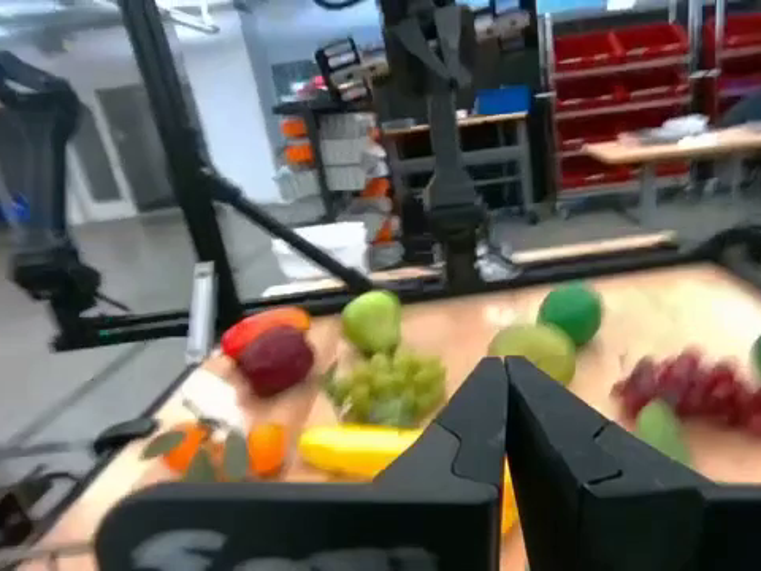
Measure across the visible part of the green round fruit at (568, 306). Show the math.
Real size ≈ 6.2 cm
Edge pixels: (549, 294), (598, 326)
Size in the image = √((598 − 549)² + (326 − 294)²) = 59 px
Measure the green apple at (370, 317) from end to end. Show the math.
Real size ≈ 7.4 cm
Edge pixels: (370, 292), (370, 354)
Size in the image = 354 − 292 = 62 px
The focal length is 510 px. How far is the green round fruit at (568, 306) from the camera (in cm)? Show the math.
Distance = focal length × real size / size in the image = 510 × 6.2 / 59 = 53.6 cm
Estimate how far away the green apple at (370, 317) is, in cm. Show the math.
Distance = focal length × real size / size in the image = 510 × 7.4 / 62 = 60.9 cm
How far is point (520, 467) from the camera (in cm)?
8.7
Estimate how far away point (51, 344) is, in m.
0.777
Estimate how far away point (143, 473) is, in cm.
45.7
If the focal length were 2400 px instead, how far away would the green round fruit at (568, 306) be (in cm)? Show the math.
Distance = focal length × real size / size in the image = 2400 × 6.2 / 59 = 252.2 cm
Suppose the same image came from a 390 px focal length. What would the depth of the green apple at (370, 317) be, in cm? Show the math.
Distance = focal length × real size / size in the image = 390 × 7.4 / 62 = 46.5 cm
